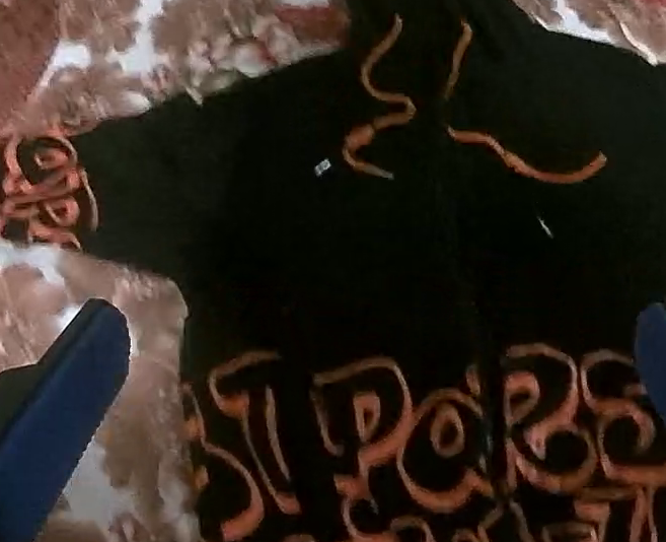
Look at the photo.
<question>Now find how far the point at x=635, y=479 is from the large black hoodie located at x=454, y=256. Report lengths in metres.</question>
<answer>0.282</answer>
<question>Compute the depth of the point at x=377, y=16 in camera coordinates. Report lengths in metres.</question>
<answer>0.762</answer>
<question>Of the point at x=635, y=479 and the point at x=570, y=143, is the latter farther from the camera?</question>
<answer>Yes</answer>
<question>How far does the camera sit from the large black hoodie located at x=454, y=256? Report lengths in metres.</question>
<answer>0.617</answer>
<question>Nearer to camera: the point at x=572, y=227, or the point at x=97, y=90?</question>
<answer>point at x=572, y=227</answer>
